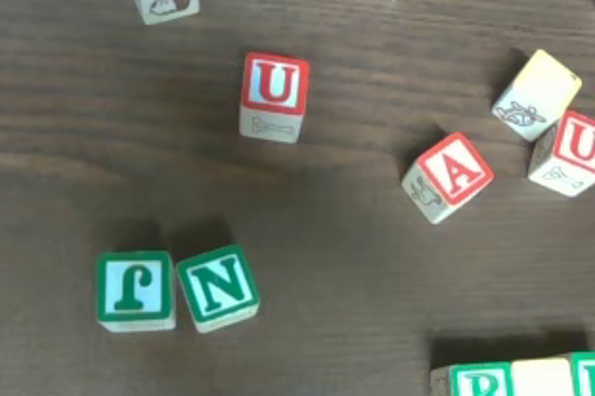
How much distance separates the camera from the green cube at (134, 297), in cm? ~26.0 centimeters
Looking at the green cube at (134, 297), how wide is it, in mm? ~31 millimeters
